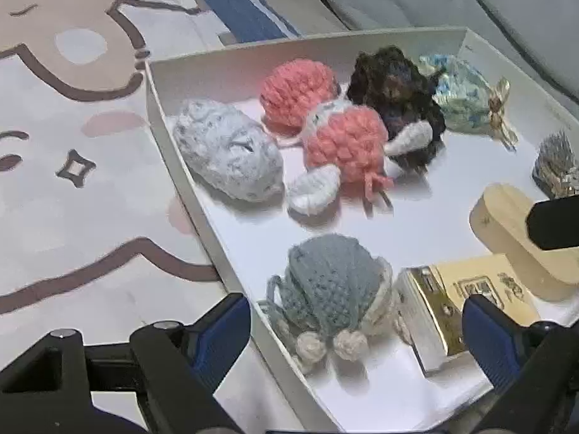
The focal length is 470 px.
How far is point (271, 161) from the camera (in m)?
0.271
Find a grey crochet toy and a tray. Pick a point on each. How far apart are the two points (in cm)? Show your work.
Grey crochet toy: at (338, 295), depth ~ 20.8 cm
Tray: at (383, 391), depth ~ 22.6 cm
Gap across the image ~ 6.0 cm
Depth gap = 22.6 - 20.8 = 1.8 cm
Straight-line distance = sqrt(gap across the image**2 + depth gap**2) = sqrt(6.0**2 + 1.8**2) = 6.3 cm
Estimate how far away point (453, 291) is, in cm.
24.5
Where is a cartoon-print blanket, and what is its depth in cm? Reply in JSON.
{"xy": [18, 206], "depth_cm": 23.7}
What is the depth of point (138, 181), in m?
0.278
